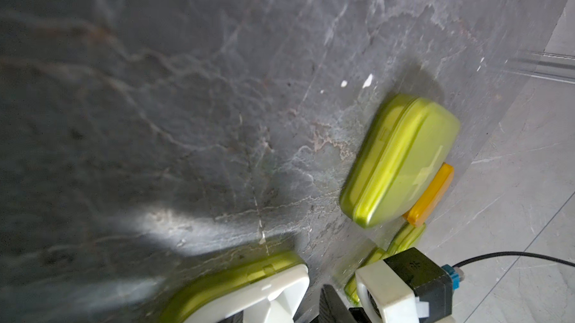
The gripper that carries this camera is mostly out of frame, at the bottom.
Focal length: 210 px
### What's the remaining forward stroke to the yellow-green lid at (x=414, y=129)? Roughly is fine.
3cm

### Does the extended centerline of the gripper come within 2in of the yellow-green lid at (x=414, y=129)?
No

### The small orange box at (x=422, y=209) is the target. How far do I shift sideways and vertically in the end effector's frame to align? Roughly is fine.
15cm right / 4cm down

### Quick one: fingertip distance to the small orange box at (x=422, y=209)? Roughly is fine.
20cm

